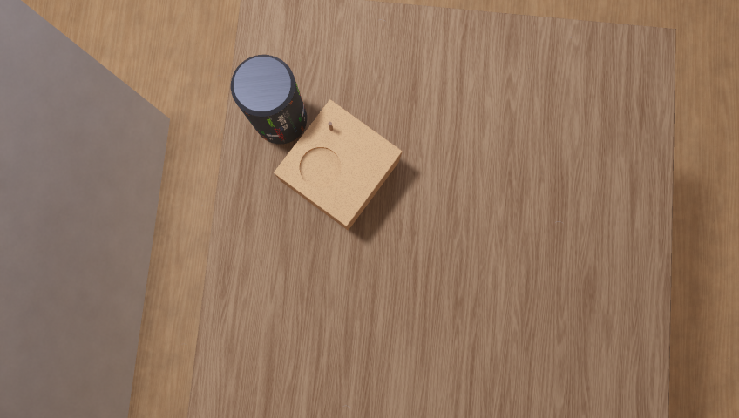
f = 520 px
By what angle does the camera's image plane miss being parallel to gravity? Approximately 83 deg
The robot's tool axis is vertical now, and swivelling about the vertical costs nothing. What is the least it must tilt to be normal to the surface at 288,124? Approximately 90 deg
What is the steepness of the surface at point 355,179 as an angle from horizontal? Approximately 0 deg
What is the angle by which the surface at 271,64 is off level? Approximately 0 deg
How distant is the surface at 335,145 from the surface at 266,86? Approximately 10.3 cm
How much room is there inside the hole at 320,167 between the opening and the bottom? Approximately 0.5 cm
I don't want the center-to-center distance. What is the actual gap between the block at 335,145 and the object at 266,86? Approximately 1.6 cm
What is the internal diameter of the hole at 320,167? Approximately 4.7 cm
